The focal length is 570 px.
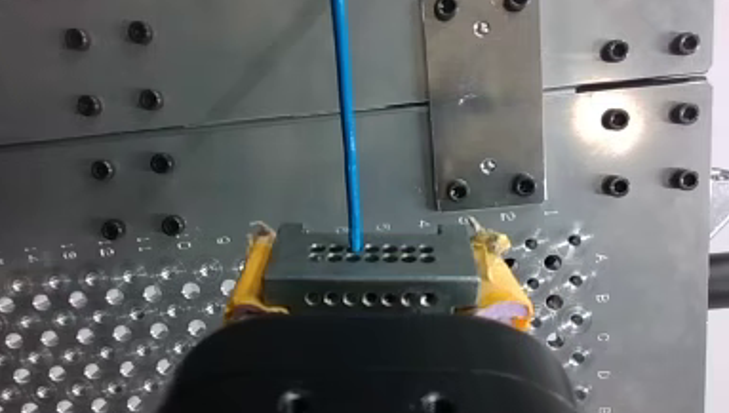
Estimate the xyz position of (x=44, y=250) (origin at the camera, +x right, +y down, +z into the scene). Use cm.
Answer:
(-16.4, 2.3, 29.7)

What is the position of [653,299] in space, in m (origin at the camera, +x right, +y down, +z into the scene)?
(0.148, 0.048, 0.290)

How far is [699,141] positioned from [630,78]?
1.70 inches

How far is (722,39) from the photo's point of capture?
11.36 inches

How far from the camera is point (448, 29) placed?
0.864 ft

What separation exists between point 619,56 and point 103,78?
0.240 metres

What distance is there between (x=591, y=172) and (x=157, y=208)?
212mm

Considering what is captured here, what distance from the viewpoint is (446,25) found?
0.263m

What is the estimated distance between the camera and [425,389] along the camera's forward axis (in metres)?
0.074

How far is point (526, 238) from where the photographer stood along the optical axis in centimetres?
27.7

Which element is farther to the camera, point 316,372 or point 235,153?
point 235,153

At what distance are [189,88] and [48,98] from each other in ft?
0.231

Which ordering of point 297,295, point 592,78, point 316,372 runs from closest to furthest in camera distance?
point 316,372 < point 297,295 < point 592,78

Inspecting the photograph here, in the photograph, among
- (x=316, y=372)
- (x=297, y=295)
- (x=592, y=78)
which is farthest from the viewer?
(x=592, y=78)

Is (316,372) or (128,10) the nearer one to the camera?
(316,372)

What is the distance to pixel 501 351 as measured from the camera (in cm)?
8.1

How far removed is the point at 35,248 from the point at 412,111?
8.03 inches

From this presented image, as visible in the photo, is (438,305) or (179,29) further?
(179,29)

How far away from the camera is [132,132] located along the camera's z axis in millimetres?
284

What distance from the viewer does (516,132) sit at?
265 mm

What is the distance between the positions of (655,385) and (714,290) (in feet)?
0.196

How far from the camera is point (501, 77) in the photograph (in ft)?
0.860

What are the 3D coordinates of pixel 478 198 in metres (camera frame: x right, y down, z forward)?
(0.054, -0.004, 0.271)
